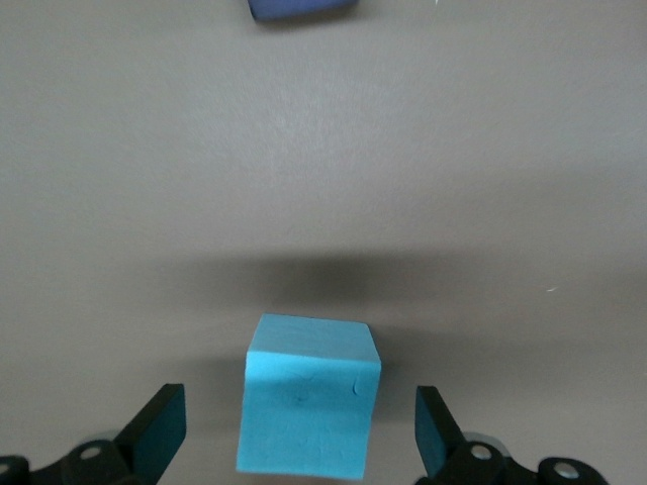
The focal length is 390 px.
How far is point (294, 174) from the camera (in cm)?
21.9
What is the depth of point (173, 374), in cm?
23.1
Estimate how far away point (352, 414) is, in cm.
17.8
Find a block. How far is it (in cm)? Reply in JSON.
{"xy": [313, 369], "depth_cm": 17.5}
